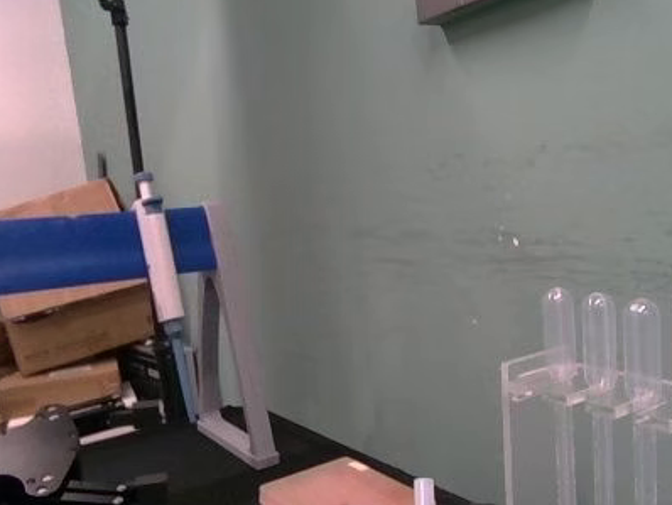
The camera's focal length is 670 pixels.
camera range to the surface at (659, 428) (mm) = 234
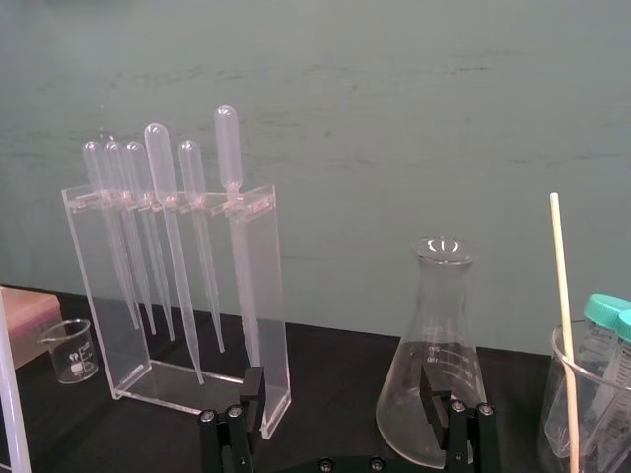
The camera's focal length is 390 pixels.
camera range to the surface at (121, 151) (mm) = 277
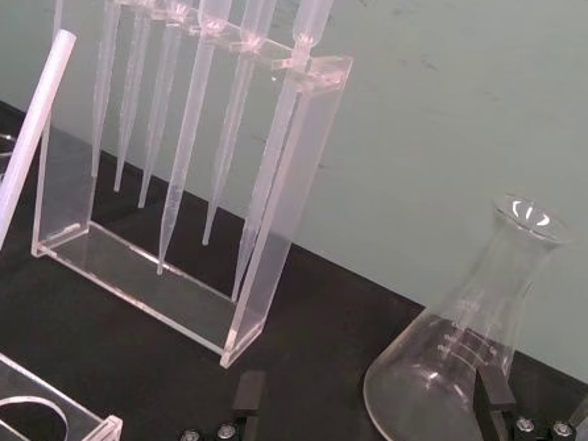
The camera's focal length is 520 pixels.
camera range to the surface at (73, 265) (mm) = 348
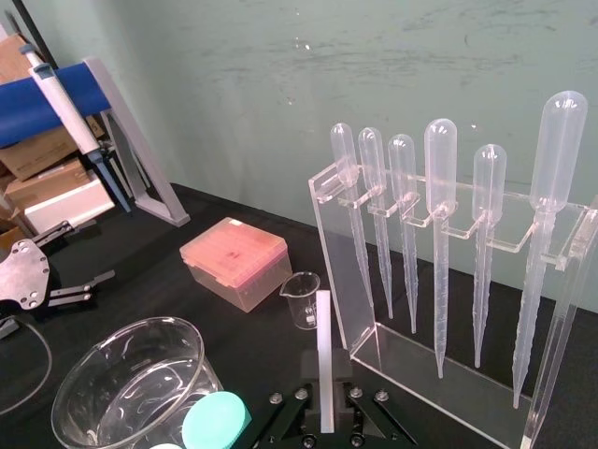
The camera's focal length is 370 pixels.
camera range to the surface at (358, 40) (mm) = 623
